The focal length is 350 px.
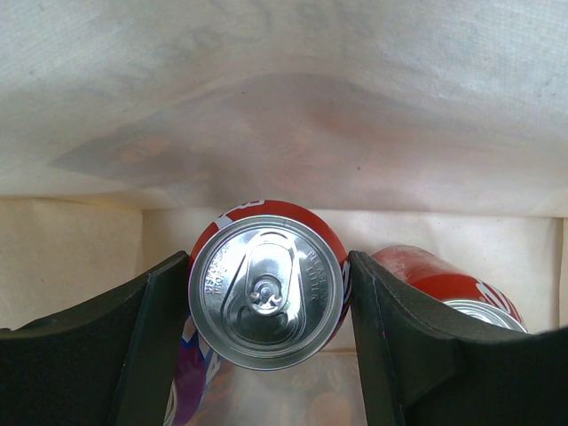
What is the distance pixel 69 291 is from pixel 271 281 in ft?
0.341

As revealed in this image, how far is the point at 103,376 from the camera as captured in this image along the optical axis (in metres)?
0.072

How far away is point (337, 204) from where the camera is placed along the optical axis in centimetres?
23.5

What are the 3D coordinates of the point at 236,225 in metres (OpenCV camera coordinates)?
(-0.018, 0.003, 0.124)

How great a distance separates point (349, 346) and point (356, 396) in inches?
1.52

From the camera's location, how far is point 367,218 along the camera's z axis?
0.803 ft

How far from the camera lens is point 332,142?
0.473ft

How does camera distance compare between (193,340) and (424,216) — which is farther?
(424,216)

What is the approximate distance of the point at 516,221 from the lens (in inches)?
9.05

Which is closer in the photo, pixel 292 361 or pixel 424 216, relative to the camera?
pixel 292 361

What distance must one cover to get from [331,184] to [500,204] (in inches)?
4.13

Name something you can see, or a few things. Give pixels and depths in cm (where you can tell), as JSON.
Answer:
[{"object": "beige inner wall", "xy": [284, 106]}, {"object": "red can", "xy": [266, 296], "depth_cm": 12.2}]

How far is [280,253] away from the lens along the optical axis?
0.124 meters

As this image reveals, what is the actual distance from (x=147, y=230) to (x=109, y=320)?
0.627ft

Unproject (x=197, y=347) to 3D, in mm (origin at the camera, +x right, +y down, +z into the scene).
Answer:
(-39, 57, 152)

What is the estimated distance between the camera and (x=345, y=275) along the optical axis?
12.7cm

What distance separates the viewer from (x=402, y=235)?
0.794ft

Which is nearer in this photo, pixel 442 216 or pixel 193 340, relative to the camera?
pixel 193 340
